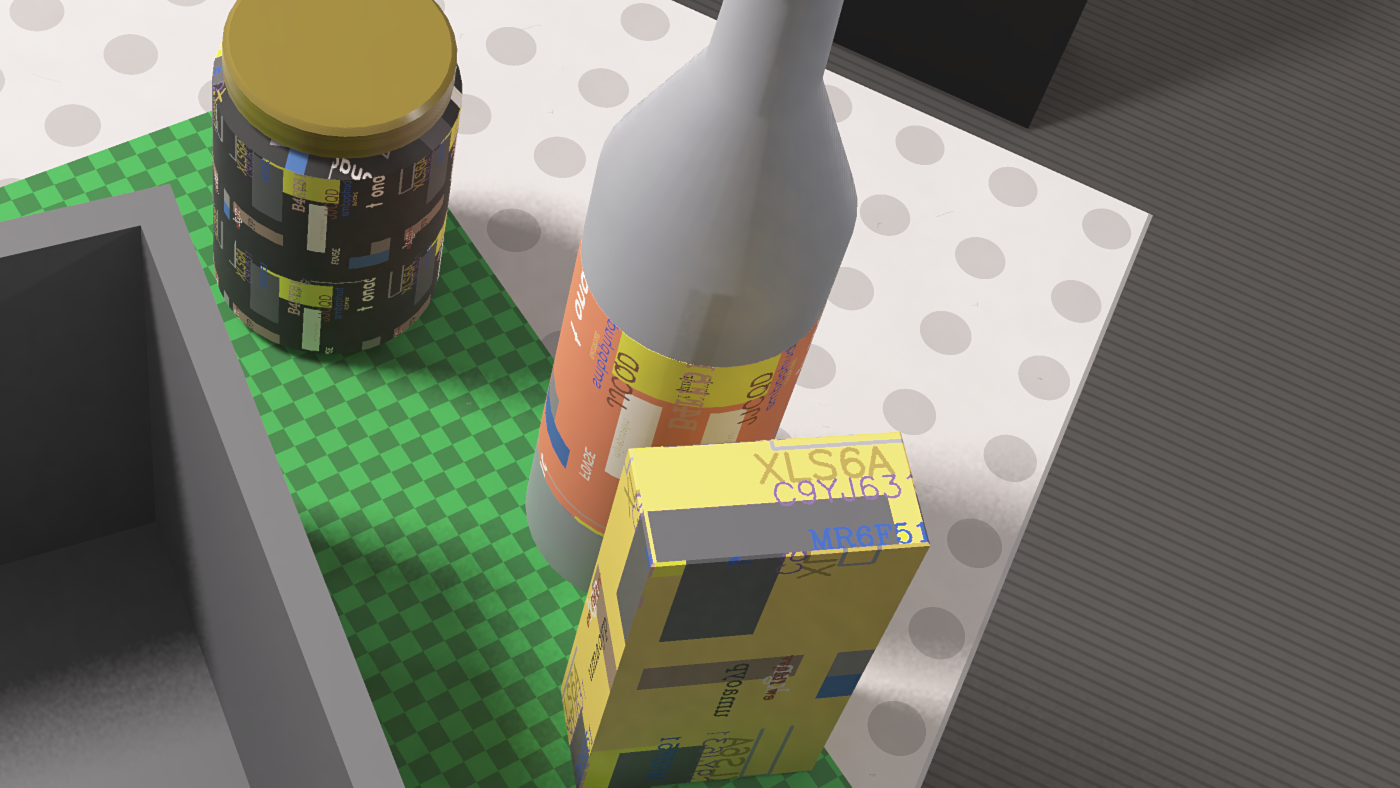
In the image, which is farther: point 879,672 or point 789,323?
point 879,672

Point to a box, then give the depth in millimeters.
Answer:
[737, 605], 645 millimeters

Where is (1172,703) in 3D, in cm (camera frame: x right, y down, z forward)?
(37.3, 24.4, 179.8)

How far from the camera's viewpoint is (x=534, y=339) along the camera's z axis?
0.84m

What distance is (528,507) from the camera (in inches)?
31.21

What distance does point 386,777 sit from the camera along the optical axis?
0.56 metres

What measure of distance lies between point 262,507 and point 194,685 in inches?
6.72

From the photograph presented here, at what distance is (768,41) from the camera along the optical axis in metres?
0.58

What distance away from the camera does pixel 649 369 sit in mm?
669

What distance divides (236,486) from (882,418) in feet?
1.03

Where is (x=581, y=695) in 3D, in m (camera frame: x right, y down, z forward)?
(-0.038, 0.096, 0.726)

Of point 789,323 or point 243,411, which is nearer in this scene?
point 243,411

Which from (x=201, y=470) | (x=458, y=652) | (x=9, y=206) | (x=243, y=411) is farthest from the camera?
(x=9, y=206)

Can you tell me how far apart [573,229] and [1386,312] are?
1.36 meters

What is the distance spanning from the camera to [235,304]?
81.0cm

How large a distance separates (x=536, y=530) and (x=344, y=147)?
15.2 centimetres

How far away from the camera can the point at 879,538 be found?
63.2cm

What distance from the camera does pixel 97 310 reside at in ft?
2.15
